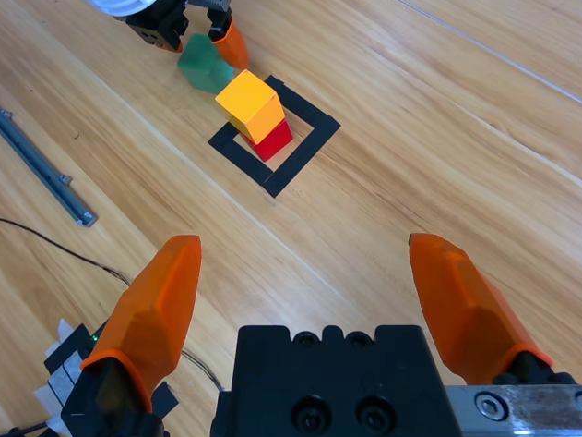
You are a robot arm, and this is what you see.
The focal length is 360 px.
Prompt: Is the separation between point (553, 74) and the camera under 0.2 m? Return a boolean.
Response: false

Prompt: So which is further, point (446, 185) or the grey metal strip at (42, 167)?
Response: the grey metal strip at (42, 167)

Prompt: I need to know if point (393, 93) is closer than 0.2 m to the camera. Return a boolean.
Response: false

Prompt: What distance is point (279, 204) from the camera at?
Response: 0.363 m

